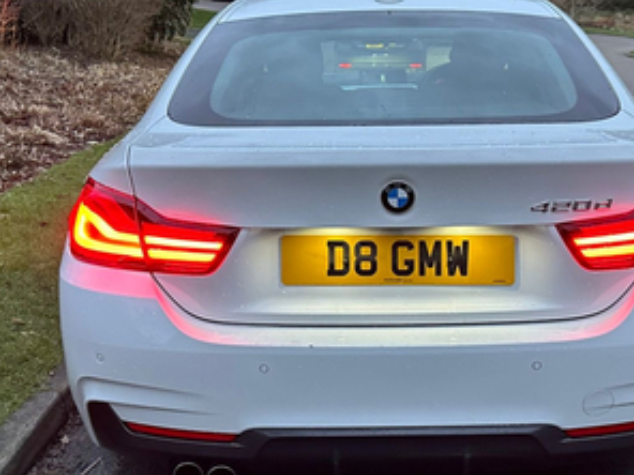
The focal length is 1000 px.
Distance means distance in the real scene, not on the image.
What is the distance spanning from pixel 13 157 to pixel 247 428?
6.37 meters

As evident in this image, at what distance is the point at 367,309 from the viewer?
2527 mm

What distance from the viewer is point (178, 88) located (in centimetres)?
327

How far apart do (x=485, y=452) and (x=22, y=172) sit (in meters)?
6.30

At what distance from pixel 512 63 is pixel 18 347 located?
8.07 ft

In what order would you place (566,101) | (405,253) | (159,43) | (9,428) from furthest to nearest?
(159,43) > (9,428) > (566,101) > (405,253)

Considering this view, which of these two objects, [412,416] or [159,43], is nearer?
[412,416]

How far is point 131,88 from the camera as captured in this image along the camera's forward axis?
516 inches

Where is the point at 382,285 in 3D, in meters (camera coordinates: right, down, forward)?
(0.17, 0.12, 2.52)

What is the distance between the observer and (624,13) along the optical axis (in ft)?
158

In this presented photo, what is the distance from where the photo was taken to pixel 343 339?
2.50 m

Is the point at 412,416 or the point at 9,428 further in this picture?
the point at 9,428

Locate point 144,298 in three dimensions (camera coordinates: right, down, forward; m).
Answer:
(-0.44, 0.16, 2.60)

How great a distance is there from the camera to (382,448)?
8.39 feet

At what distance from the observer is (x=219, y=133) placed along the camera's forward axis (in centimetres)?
279

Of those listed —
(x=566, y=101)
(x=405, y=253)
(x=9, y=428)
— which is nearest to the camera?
(x=405, y=253)

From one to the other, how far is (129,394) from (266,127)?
83cm

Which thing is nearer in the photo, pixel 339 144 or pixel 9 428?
pixel 339 144

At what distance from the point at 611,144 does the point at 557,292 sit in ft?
1.40

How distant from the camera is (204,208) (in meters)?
2.52

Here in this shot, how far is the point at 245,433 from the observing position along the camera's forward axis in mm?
2578

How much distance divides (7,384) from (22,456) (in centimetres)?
56

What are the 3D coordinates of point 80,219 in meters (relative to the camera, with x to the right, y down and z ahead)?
(-0.65, -0.05, 2.78)
